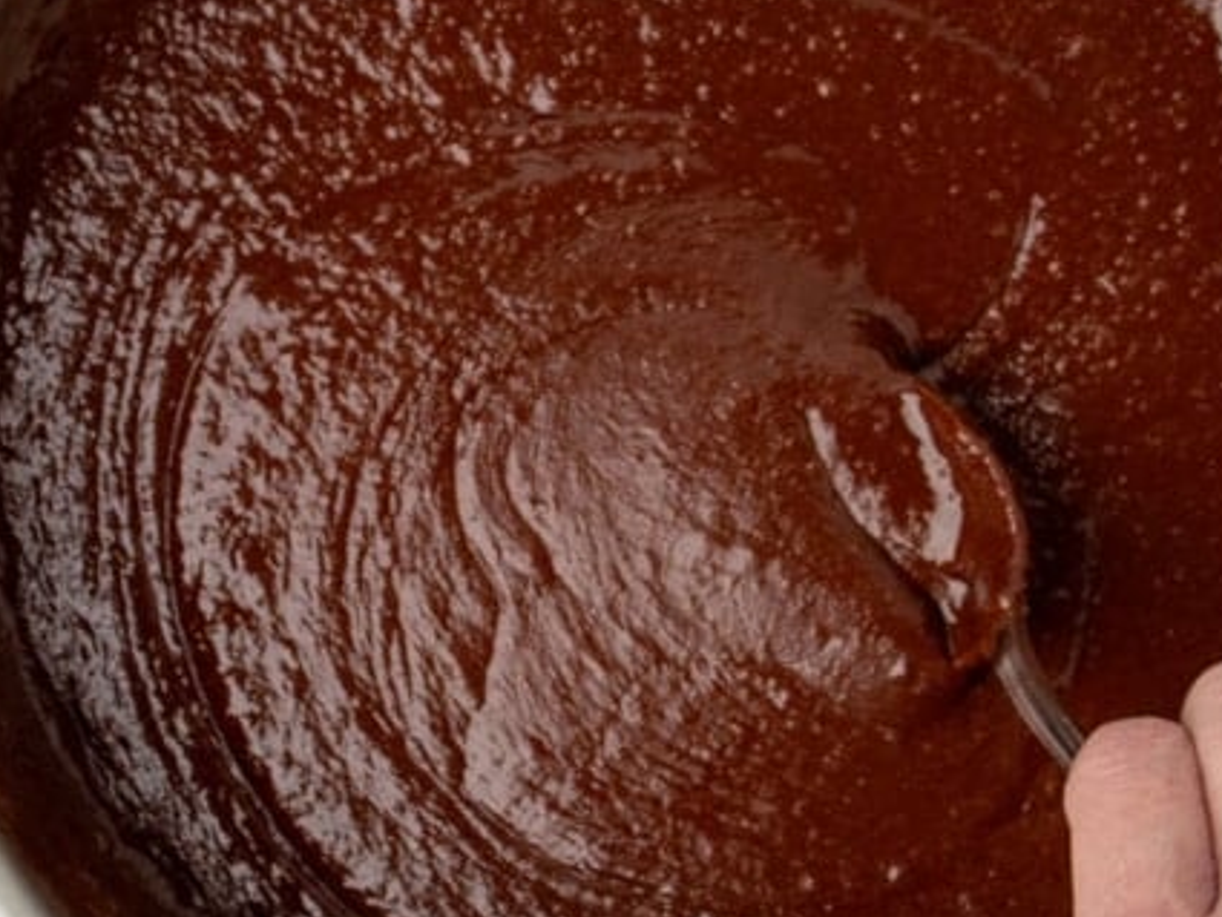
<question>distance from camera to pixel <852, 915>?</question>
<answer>38.6 cm</answer>
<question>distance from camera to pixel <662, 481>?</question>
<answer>37.9 cm</answer>
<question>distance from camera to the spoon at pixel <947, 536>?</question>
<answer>37.3 cm</answer>
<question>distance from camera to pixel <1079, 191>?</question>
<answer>38.4 cm</answer>
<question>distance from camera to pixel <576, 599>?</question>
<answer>38.0 cm</answer>
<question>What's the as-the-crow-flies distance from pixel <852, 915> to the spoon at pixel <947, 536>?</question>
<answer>4.1 cm</answer>
